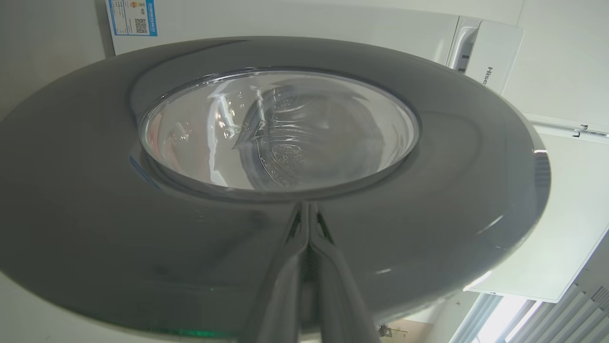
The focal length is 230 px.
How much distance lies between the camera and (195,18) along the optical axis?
0.420 m

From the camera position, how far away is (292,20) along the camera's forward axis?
396mm

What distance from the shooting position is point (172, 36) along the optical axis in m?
0.437
